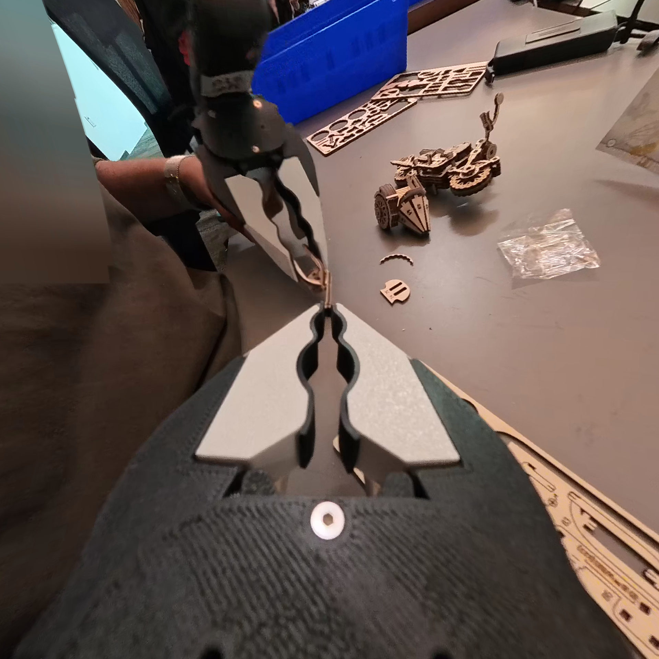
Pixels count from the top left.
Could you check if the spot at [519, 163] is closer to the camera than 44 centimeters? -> yes
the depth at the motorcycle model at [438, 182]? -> 28.4 centimeters
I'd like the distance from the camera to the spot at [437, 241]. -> 27.2 centimeters
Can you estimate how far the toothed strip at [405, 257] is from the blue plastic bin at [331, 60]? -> 43.8 centimeters
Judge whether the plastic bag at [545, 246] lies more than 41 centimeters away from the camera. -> no
